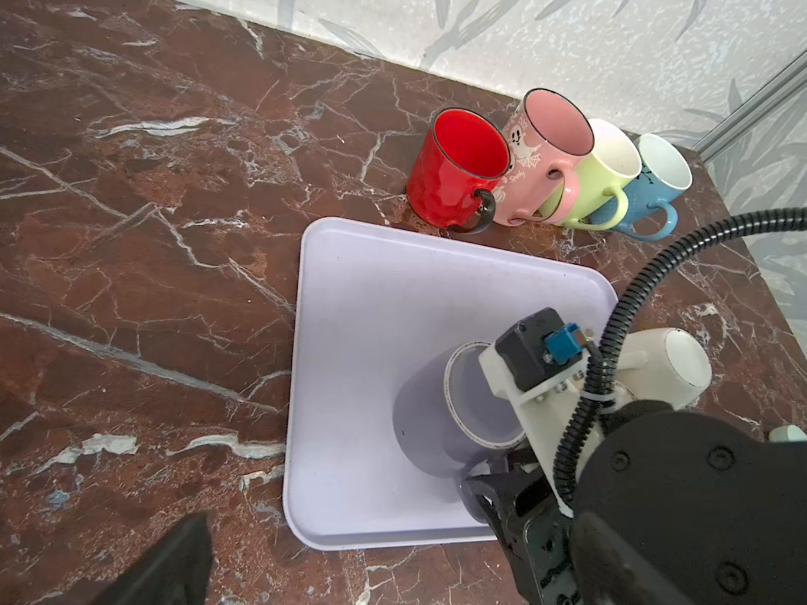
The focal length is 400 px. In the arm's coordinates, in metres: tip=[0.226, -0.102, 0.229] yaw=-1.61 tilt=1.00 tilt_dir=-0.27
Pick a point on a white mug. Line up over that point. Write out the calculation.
White mug: at (664, 361)
Going straight down, the gripper lands at: (285, 544)
Gap right in the picture ≈ 0.287 m
Gap up in the picture ≈ 0.125 m
Picture right, in the arm's axes = (cos(yaw), sin(yaw)) = (cos(-1.61), sin(-1.61)) = (-0.039, -0.999)
Picture up, in the arm's axes = (-sin(yaw), cos(yaw)) = (0.999, -0.039)
Move = gap right · picture right + gap up · picture up = 0.287 · (-0.039, -0.999) + 0.125 · (0.999, -0.039) = (0.114, -0.292) m
Goal = tip + move = (0.226, -0.102) + (0.114, -0.292) = (0.340, -0.394) m
Length of the move = √(0.114² + (-0.292)²) = 0.313 m
Lined up before the move (within 0.02 m)? 0.313 ≥ 0.02, so no
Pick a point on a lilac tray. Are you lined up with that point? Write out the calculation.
Lilac tray: at (400, 295)
Going straight down, the gripper lands at: (285, 544)
Gap right in the picture ≈ 0.085 m
Gap up in the picture ≈ 0.202 m
Picture right, in the arm's axes = (cos(yaw), sin(yaw)) = (cos(-1.61), sin(-1.61)) = (-0.039, -0.999)
Picture up, in the arm's axes = (-sin(yaw), cos(yaw)) = (0.999, -0.039)
Move = gap right · picture right + gap up · picture up = 0.085 · (-0.039, -0.999) + 0.202 · (0.999, -0.039) = (0.198, -0.093) m
Goal = tip + move = (0.226, -0.102) + (0.198, -0.093) = (0.424, -0.195) m
Length of the move = √(0.198² + (-0.093)²) = 0.219 m
Lined up (within 0.02 m)? 0.219 ≥ 0.02, so no
